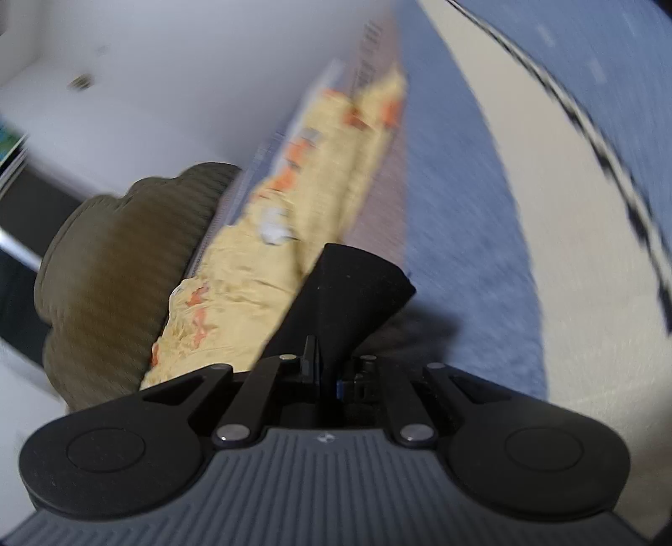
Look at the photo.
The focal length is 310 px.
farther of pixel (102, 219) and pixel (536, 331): pixel (102, 219)
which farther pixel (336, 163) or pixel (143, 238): pixel (143, 238)
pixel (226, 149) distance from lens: 6.6 ft
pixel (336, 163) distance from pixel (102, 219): 5.3 ft
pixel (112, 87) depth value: 5.0 ft
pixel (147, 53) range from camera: 4.3 ft
